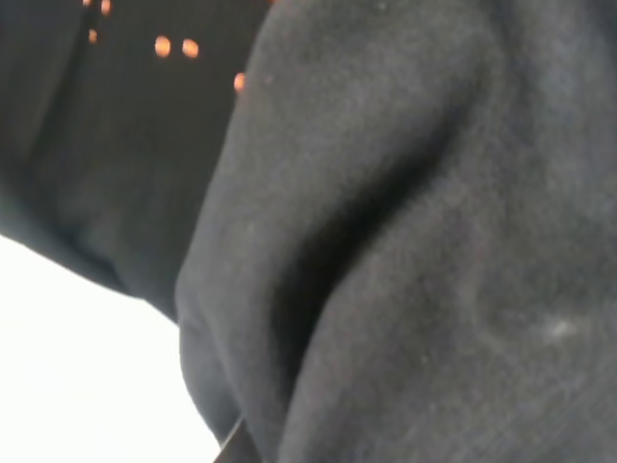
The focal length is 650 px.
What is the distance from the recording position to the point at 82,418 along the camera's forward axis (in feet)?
0.902

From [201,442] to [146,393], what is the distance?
0.030 m

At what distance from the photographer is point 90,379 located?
0.889ft

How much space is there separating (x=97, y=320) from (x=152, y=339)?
0.078 ft

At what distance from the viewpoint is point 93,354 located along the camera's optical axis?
0.881 feet

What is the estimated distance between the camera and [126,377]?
26.8 centimetres

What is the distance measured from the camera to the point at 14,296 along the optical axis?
0.268m

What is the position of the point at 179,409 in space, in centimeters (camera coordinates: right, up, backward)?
(-5.2, -7.2, -26.7)

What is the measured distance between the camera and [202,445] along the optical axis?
268 mm

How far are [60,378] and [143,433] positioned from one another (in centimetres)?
4.1

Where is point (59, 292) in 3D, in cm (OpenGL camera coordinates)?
(-10.0, -2.4, -26.5)

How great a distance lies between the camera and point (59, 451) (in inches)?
10.89

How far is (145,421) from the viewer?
0.271m

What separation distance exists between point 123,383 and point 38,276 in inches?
2.18

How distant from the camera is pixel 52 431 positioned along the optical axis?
27.6cm

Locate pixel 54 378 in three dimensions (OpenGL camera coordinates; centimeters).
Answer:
(-10.5, -6.1, -27.3)

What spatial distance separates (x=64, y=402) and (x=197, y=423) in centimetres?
5.8
